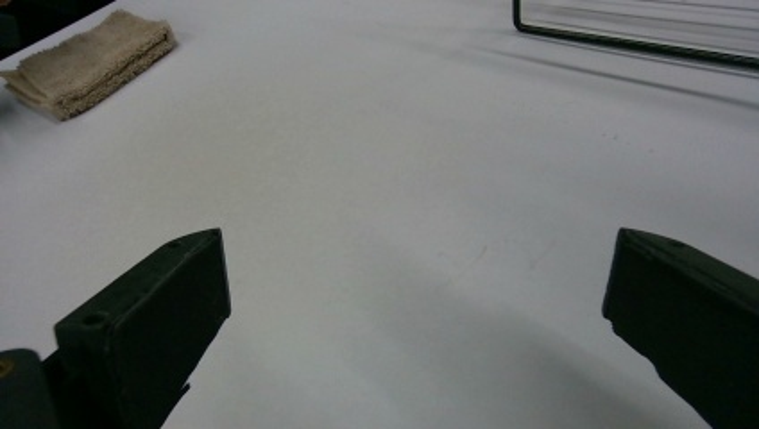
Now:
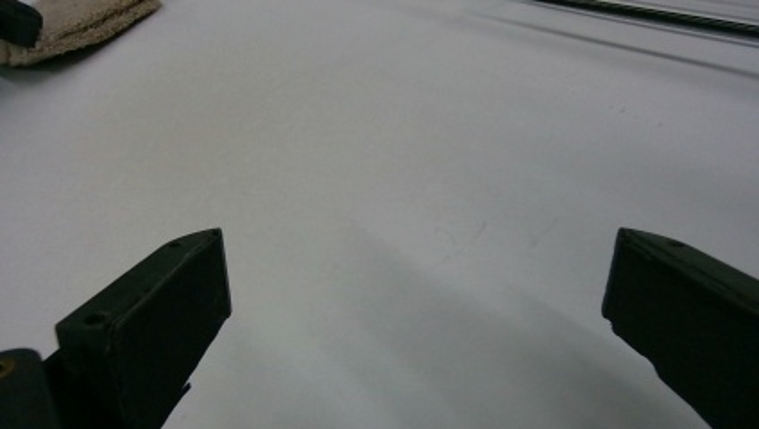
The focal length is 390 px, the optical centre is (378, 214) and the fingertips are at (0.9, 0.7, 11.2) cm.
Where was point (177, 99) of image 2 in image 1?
[192, 132]
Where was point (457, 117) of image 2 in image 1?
[458, 145]
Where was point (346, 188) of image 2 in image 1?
[353, 215]
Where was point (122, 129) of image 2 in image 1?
[141, 161]
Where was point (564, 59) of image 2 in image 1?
[560, 90]
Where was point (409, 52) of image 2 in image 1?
[412, 84]
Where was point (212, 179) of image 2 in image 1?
[225, 207]
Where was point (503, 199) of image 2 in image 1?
[503, 223]
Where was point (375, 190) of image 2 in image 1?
[380, 216]
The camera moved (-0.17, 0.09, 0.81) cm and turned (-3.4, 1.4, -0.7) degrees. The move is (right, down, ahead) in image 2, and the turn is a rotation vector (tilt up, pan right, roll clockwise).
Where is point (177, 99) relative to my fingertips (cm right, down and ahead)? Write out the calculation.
Same point in image 1: (192, 132)
Lens distortion: small
With the camera's turn undone = (192, 132) rotated by (3.4, -1.4, 0.7) degrees = (178, 104)
Disparity in y = 104 - 99 = 5 px, too small to triangulate
Depth ≈ 24.9 cm
Right of the camera ≈ -13.0 cm
Down from the camera ≈ -7.4 cm
Offset = (right, down, depth) - fingertips = (-13.0, -7.4, 24.9) - (0.9, 0.7, 11.2) = (-13.9, -8.1, 13.7) cm
Between the fingers? no
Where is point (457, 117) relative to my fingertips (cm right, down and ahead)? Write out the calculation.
Same point in image 1: (458, 145)
Lens distortion: small
With the camera's turn undone = (458, 145) rotated by (3.4, -1.4, 0.7) degrees = (450, 122)
Disparity in x = 450 - 457 = -7 px, too small to triangulate
Depth ≈ 18.4 cm
Right of the camera = (x - centre x) · depth / focal length = (457 - 378) · 18.4 / 390 = 3.7 cm
Down from the camera = (y - centre y) · depth / focal length = (117 - 214) · 18.4 / 390 = -4.6 cm
Offset = (right, down, depth) - fingertips = (3.7, -4.6, 18.4) - (0.9, 0.7, 11.2) = (2.8, -5.3, 7.2) cm
Between the fingers? no
